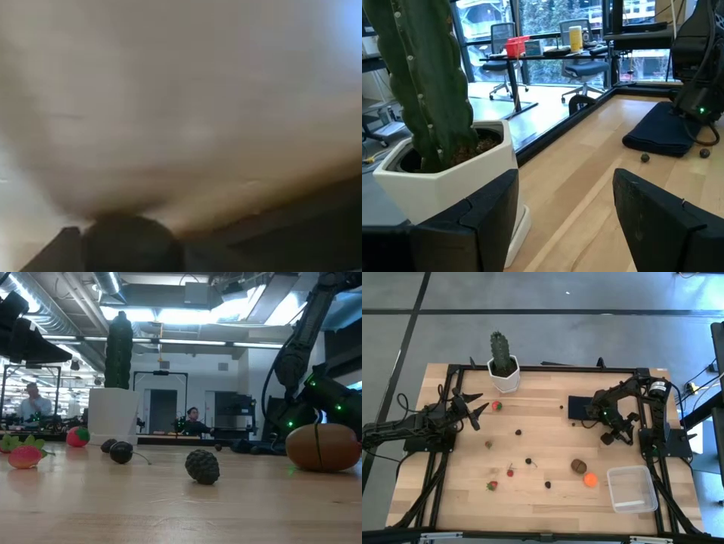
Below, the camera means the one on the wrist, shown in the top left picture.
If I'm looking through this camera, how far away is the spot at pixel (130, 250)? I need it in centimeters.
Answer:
Estimated at 10.4 centimeters.
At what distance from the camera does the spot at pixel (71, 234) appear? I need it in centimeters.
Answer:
Depth: 9.8 centimeters.
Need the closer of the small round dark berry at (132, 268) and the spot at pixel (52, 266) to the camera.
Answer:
The spot at pixel (52, 266), it seems.
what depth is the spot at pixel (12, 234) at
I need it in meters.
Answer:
Somewhere near 0.104 meters.
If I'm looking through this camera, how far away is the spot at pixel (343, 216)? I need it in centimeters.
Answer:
Somewhere near 13.3 centimeters.
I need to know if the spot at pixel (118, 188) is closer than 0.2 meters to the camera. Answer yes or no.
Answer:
Yes.
